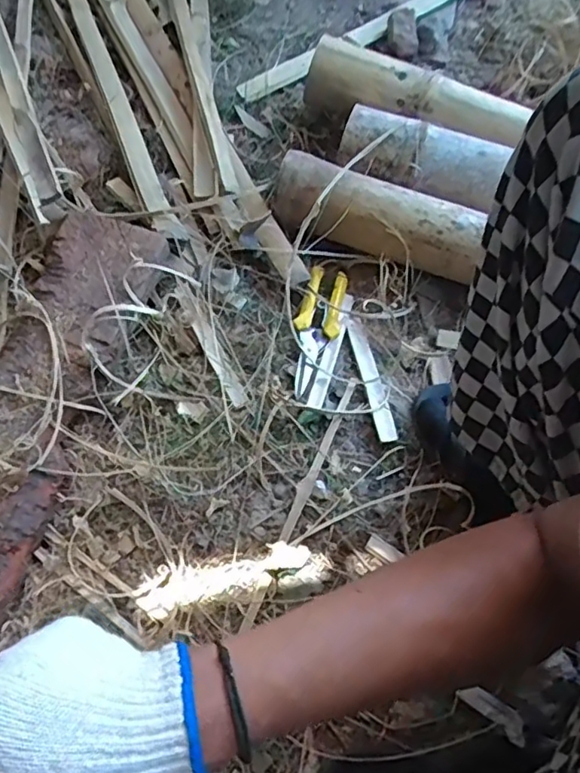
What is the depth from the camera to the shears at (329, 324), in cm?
70.0
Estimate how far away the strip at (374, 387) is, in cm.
69.9
